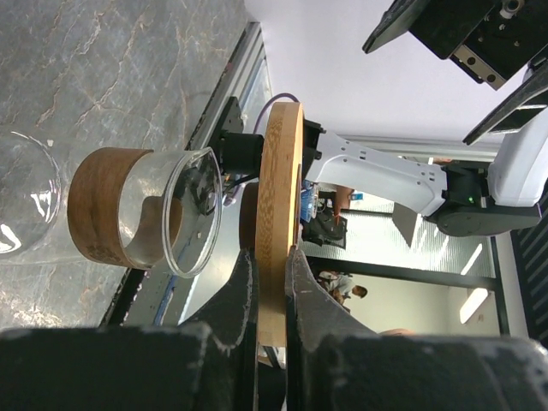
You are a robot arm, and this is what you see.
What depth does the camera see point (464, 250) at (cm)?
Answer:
It's 425.9 centimetres away.
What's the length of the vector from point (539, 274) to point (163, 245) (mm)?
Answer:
It comes to 4507 millimetres.
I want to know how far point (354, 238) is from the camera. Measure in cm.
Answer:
Approximately 455.6 centimetres.
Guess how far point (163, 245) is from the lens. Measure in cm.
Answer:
Roughly 19.3 centimetres.
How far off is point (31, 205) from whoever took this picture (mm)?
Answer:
It's about 256 millimetres away.
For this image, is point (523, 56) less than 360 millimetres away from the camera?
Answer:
yes
